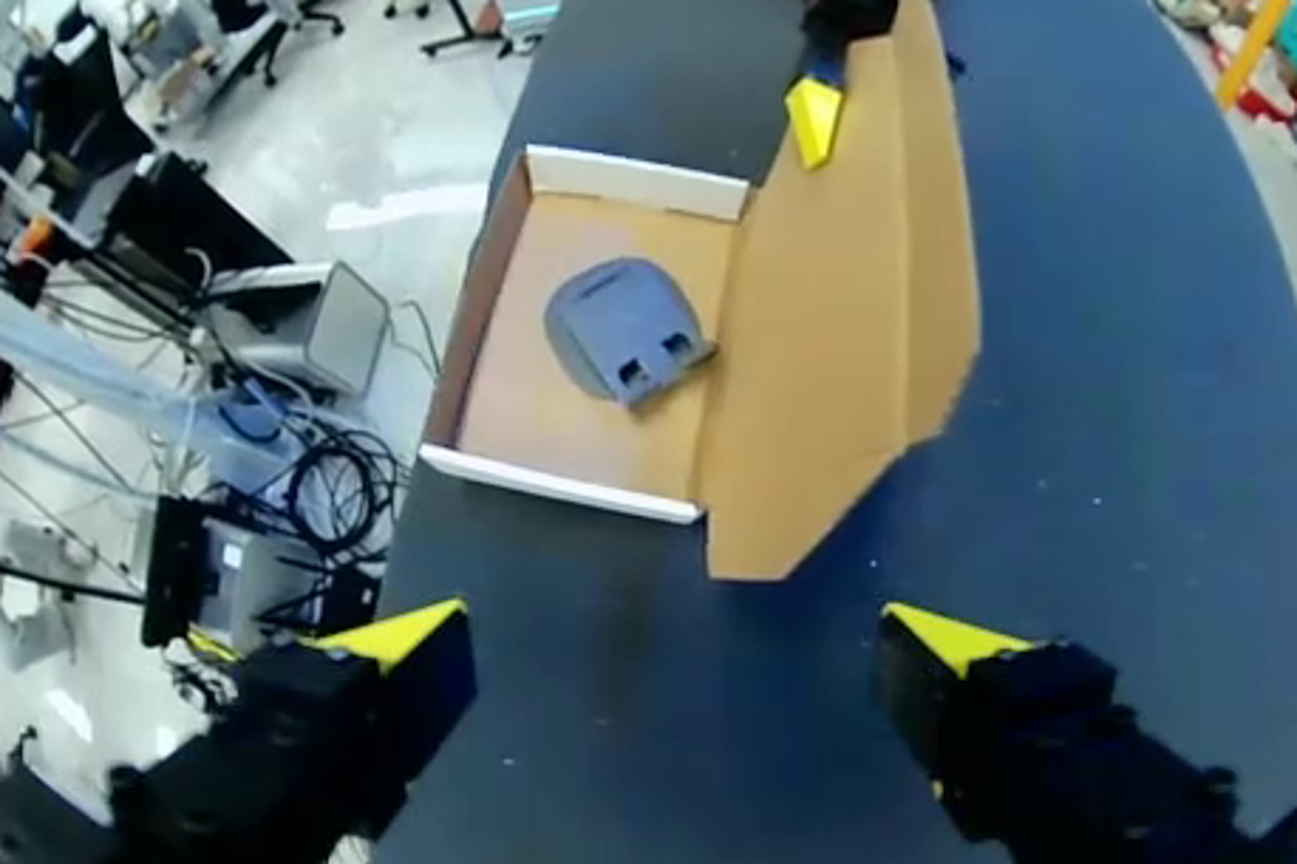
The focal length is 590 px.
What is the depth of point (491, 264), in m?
0.357
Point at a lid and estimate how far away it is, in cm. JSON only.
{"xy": [853, 298], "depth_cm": 18.7}
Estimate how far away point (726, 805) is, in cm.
25.4
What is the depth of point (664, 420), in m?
0.334
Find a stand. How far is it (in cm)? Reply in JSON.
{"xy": [627, 332], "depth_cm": 33.6}
